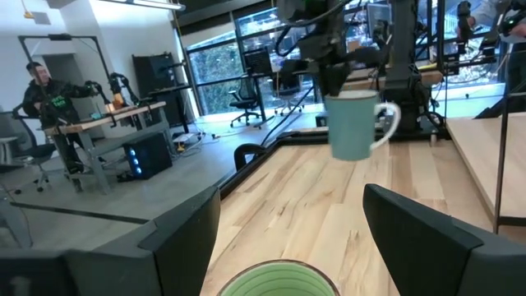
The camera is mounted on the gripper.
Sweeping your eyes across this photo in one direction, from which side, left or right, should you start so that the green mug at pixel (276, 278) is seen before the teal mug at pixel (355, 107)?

Left.

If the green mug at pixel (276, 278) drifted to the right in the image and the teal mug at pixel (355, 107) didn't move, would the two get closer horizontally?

Yes.

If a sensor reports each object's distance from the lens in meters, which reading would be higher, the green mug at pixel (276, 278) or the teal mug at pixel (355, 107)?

The teal mug.

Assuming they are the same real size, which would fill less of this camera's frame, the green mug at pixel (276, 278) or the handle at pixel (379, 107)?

The handle.

